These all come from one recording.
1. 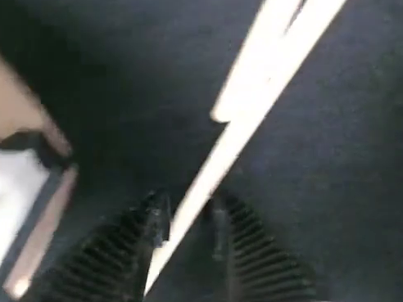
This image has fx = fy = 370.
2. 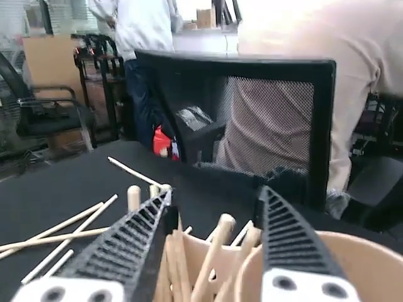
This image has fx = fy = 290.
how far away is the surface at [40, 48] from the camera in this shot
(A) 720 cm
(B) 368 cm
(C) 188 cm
C
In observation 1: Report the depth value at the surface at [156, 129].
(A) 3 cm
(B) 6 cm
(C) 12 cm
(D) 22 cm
C
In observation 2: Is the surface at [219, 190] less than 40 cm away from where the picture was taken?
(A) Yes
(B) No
B
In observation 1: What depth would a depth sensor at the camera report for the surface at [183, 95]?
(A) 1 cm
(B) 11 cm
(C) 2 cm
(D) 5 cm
B
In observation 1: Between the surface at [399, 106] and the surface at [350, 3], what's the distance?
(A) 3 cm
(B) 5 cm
A
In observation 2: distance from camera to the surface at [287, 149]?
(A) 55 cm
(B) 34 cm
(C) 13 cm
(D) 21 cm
A
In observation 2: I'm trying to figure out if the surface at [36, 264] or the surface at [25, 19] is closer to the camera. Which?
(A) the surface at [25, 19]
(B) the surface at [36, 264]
B
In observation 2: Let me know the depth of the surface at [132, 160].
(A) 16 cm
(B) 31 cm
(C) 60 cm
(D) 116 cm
C
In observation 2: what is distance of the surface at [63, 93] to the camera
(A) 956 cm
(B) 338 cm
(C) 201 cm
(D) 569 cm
C
